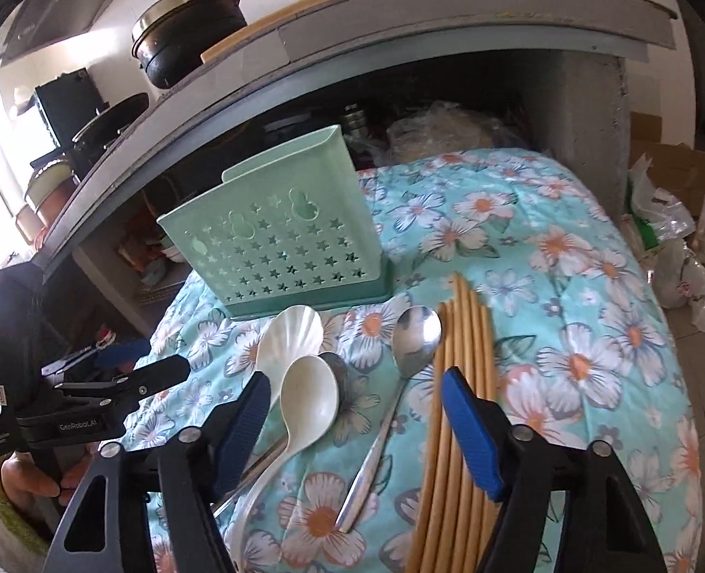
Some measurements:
<question>Depth ordering question: the point at (475,336) in front of the point at (166,161) relative to the camera?</question>
<answer>yes</answer>
<question>Estimate how far from the lens the chopsticks near (466,348) is.</question>
<answer>~18.7 cm</answer>
<question>What is the Euclidean distance between the chopsticks near (466,348) and the steel spoon near (406,354)?</question>
<answer>~4.2 cm</answer>
